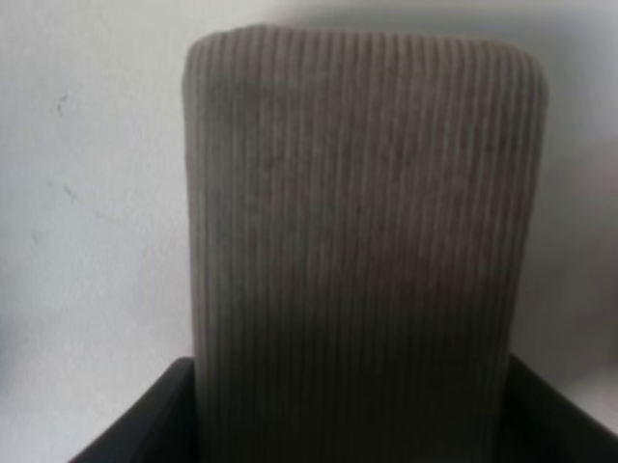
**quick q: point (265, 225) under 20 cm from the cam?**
yep

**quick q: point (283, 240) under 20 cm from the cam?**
yep

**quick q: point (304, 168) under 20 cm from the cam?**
yep

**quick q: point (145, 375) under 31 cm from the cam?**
yep

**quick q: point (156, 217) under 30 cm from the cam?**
yep

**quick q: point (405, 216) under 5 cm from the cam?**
nope

